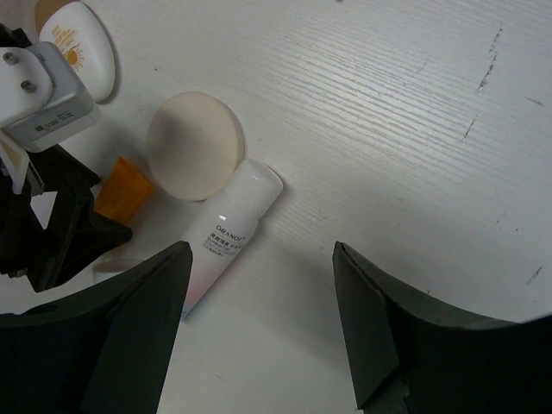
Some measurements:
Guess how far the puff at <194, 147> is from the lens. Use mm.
272 mm
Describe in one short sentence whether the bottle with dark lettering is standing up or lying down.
The bottle is lying on its side.
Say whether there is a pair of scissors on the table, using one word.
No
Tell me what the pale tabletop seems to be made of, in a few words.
White-painted wood
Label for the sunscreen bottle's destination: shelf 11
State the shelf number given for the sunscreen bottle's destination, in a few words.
Shelf 11
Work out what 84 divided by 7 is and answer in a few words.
12
